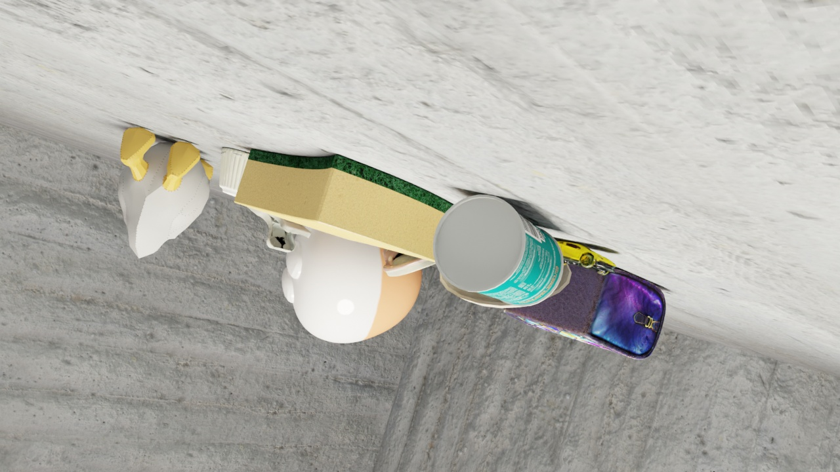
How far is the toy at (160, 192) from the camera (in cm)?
104.3
